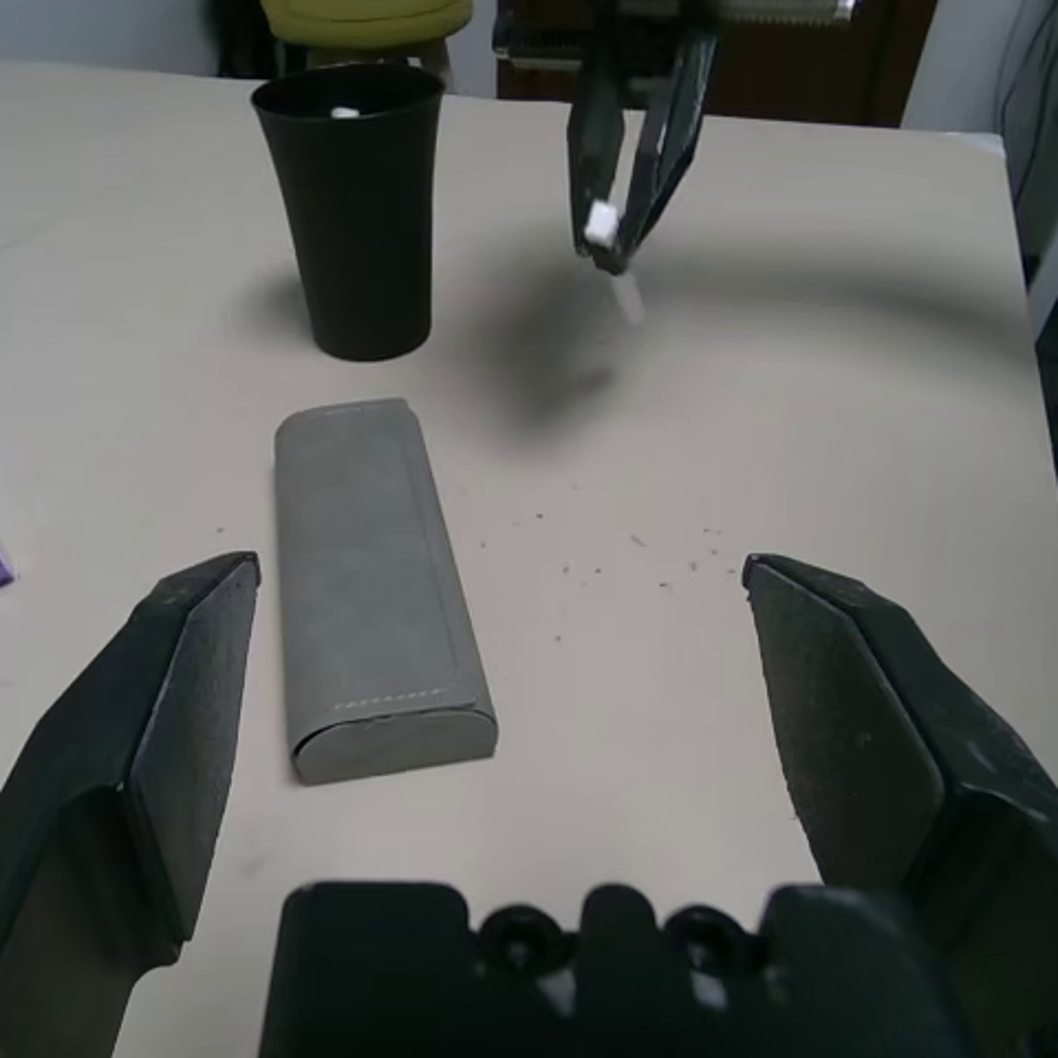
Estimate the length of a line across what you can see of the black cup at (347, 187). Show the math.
Real size ≈ 13.1 cm
Edge pixels: (347, 65), (347, 360)
Size in the image = 360 - 65 = 295 px
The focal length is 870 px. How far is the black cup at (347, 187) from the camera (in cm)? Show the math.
Distance = focal length * real size / size in the image = 870 * 13.1 / 295 = 38.6 cm
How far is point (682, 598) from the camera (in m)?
0.29
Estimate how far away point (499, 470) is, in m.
0.35
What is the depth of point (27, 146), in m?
0.68
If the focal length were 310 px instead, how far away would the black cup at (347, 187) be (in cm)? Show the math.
Distance = focal length * real size / size in the image = 310 * 13.1 / 295 = 13.8 cm
